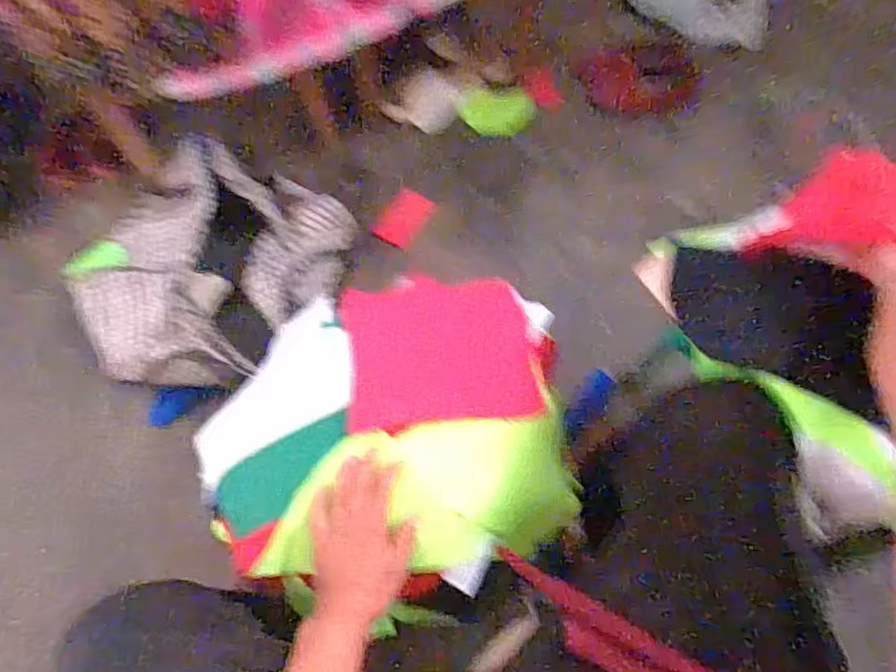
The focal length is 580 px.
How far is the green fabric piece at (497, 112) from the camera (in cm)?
131.5
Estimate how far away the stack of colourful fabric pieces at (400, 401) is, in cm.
63.8
